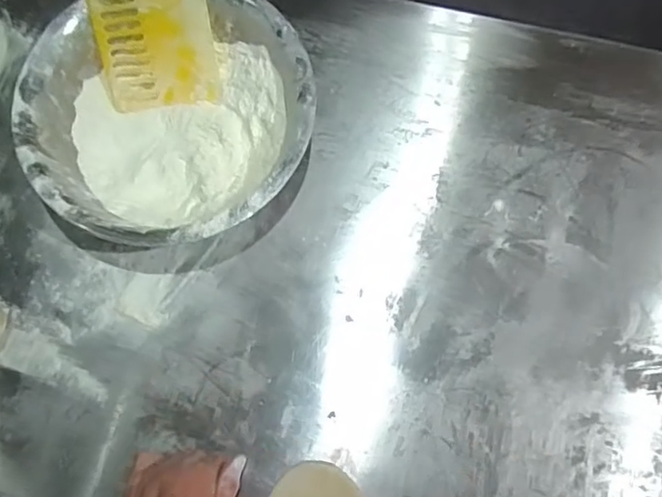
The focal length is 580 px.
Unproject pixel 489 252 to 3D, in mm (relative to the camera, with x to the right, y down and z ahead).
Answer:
(163, 7, 610)

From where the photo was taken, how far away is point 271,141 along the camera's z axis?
1.994ft

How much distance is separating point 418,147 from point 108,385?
0.406 m

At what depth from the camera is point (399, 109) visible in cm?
65.5

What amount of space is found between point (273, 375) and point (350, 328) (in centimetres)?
9.0

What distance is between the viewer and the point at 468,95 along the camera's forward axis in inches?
26.19

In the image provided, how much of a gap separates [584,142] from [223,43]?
1.325 feet

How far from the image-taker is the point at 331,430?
0.555 metres

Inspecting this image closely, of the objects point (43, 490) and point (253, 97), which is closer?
point (43, 490)

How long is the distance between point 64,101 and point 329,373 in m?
0.389

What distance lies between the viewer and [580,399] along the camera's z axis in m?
0.566

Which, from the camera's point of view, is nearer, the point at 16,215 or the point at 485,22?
the point at 16,215

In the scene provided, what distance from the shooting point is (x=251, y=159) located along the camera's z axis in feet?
2.027

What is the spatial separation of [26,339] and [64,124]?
0.734 ft

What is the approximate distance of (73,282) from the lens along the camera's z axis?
595 millimetres

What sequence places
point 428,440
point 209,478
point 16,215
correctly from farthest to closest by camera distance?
point 16,215 > point 428,440 > point 209,478

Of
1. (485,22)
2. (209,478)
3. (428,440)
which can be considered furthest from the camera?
(485,22)

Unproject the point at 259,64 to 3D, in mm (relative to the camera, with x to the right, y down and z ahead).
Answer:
(-76, -190, 619)

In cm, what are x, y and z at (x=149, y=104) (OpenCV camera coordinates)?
(-19.7, -15.3, 63.3)

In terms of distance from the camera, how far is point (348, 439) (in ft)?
1.817

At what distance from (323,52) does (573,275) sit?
36.5 cm

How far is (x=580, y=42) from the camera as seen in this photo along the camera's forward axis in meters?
0.686

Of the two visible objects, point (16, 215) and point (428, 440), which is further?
point (16, 215)
